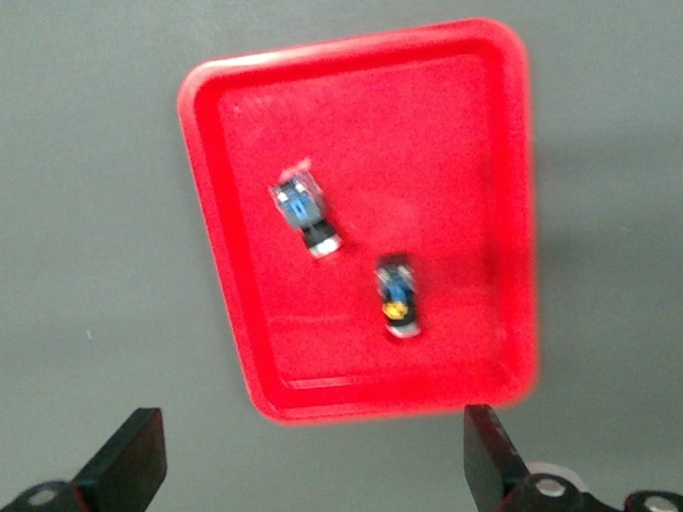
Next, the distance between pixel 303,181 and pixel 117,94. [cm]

16.9

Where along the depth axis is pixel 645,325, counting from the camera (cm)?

46.1

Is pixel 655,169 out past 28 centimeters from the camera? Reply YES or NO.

YES

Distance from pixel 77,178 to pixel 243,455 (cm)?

32.1

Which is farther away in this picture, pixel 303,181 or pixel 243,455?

pixel 243,455

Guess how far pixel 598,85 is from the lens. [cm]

39.2

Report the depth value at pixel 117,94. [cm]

42.1

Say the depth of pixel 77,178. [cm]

45.0

